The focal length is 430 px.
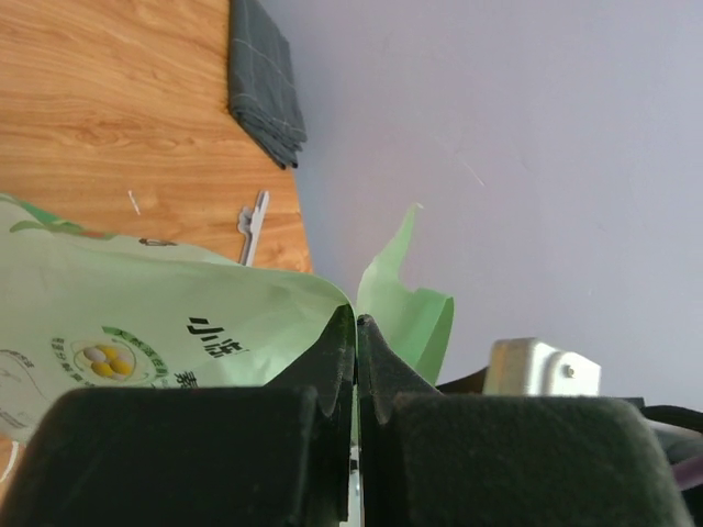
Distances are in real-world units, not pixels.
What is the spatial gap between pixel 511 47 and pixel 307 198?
444mm

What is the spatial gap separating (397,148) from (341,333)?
0.709 meters

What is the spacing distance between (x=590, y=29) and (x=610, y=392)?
59.2 centimetres

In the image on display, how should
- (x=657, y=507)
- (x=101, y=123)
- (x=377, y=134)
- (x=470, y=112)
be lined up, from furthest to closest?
(x=377, y=134) > (x=470, y=112) > (x=101, y=123) > (x=657, y=507)

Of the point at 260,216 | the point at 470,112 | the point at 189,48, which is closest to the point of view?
the point at 189,48

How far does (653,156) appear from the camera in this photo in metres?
0.655

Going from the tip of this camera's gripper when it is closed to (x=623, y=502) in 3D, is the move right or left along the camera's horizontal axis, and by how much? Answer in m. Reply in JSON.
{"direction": "right", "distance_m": 0.019}

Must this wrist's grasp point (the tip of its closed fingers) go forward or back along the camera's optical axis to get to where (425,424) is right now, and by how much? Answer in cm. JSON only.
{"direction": "back", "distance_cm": 11.6}

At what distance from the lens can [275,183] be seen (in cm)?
73.1

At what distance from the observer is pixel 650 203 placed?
2.186 ft

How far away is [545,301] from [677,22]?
456 mm

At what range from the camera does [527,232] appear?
733 millimetres

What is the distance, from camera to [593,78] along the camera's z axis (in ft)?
2.181

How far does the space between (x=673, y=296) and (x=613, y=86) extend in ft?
1.137

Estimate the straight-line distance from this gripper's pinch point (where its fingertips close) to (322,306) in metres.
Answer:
0.014

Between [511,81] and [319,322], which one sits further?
[511,81]

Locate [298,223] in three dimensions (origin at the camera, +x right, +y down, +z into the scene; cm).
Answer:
(-11.1, -8.1, 79.1)

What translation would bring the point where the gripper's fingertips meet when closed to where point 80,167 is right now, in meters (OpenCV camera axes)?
(-0.260, -0.112, 0.248)

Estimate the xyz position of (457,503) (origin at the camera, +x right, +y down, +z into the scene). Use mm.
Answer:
(7, 16, 30)

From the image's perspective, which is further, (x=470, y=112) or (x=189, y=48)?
(x=470, y=112)

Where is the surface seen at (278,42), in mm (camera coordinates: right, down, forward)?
(-144, -405, 766)

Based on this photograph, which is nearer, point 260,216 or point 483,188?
point 260,216

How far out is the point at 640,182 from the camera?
2.186 ft

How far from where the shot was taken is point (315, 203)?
2.775 feet

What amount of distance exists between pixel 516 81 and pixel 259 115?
1.385 ft

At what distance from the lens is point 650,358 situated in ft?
2.304

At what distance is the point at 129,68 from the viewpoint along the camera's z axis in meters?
0.467
